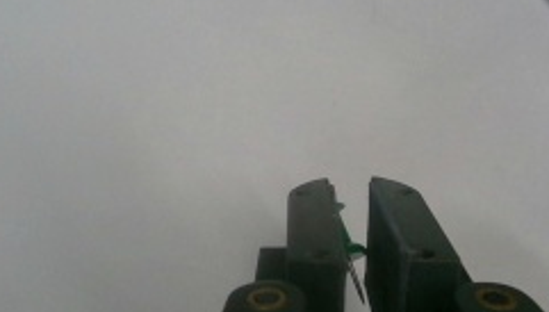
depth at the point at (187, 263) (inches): 5.5
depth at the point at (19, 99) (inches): 6.5
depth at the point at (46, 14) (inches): 6.9
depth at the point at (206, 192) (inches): 5.8
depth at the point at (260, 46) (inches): 6.4
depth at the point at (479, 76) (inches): 5.9
